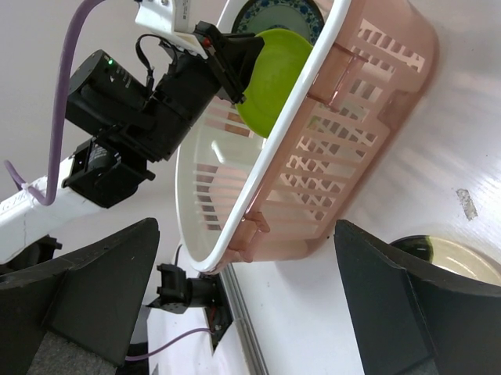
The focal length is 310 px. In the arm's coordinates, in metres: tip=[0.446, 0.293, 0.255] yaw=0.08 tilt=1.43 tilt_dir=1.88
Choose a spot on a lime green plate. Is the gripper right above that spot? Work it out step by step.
Lime green plate: pixel (286, 51)
Where the gripper would land: (480, 269)
Error right in the picture ≈ -0.116 m
Error up in the picture ≈ 0.303 m
Picture right, in the arm's axes = (cos(yaw), sin(yaw)) = (cos(0.08), sin(0.08)) = (0.997, 0.080)
Picture up, in the arm's axes = (-sin(yaw), cos(yaw)) = (-0.080, 0.997)
Move = error right * picture right + error up * picture up = -0.116 * (0.997, 0.080) + 0.303 * (-0.080, 0.997) = (-0.140, 0.293) m
New position = tip + move = (0.446, 0.293) + (-0.140, 0.293) = (0.306, 0.586) m
Length of the move = sqrt((-0.140)^2 + 0.293^2) = 0.325 m
Lined up (within 0.02 m)? 0.325 >= 0.02, so no
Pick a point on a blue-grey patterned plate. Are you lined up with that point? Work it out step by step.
Blue-grey patterned plate: pixel (298, 16)
Where the gripper would land: (480, 269)
Error right in the picture ≈ -0.108 m
Error up in the picture ≈ 0.381 m
Picture right, in the arm's axes = (cos(yaw), sin(yaw)) = (cos(0.08), sin(0.08)) = (0.997, 0.080)
Picture up, in the arm's axes = (-sin(yaw), cos(yaw)) = (-0.080, 0.997)
Move = error right * picture right + error up * picture up = -0.108 * (0.997, 0.080) + 0.381 * (-0.080, 0.997) = (-0.138, 0.371) m
New position = tip + move = (0.446, 0.293) + (-0.138, 0.371) = (0.308, 0.664) m
Length of the move = sqrt((-0.138)^2 + 0.371^2) = 0.396 m
Lined up (within 0.02 m)? 0.396 >= 0.02, so no
